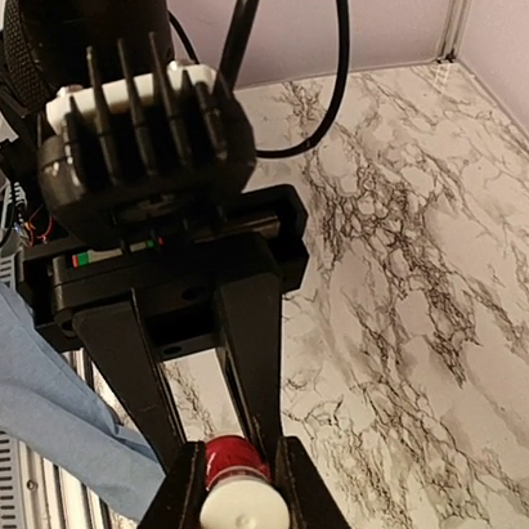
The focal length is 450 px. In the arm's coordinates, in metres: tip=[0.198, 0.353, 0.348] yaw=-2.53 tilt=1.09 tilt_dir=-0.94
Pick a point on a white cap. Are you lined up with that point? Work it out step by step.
White cap: at (245, 514)
Going straight down, the gripper lands at: (256, 503)
Offset right in the picture ≈ 0.002 m
Offset up in the picture ≈ -0.013 m
Picture right, in the arm's axes = (cos(yaw), sin(yaw)) = (cos(-2.53), sin(-2.53)) = (-0.819, -0.574)
Picture up, in the arm's axes = (-sin(yaw), cos(yaw)) = (0.574, -0.819)
Move = offset right · picture right + offset up · picture up = 0.002 · (-0.819, -0.574) + (-0.013) · (0.574, -0.819) = (-0.009, 0.009) m
New position = tip + move = (0.198, 0.353) + (-0.009, 0.009) = (0.189, 0.362) m
Length of the move = √((-0.009)² + 0.009²) = 0.013 m
Lined up (within 0.02 m)? 0.013 < 0.02, so yes
